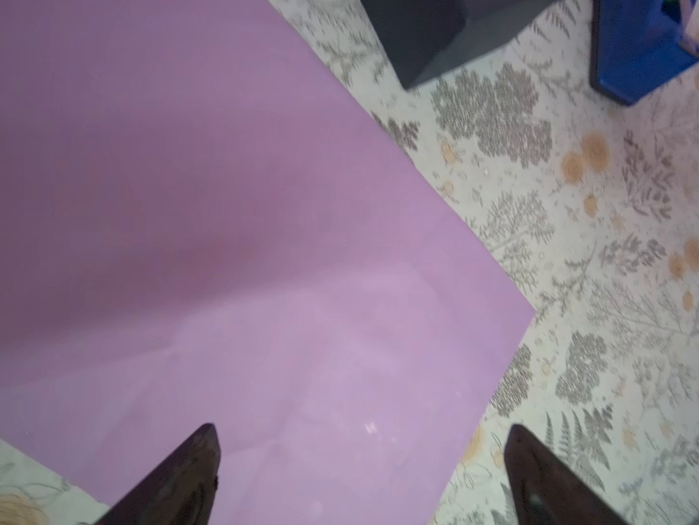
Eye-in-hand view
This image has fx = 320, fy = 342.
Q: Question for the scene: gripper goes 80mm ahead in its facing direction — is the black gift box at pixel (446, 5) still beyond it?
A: yep
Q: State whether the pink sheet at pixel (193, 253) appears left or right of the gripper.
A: left
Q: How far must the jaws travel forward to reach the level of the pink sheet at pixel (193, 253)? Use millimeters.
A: about 110mm
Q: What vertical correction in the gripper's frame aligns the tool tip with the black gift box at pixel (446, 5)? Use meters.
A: up 0.13m
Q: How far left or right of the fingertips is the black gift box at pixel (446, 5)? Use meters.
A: right 0.05m
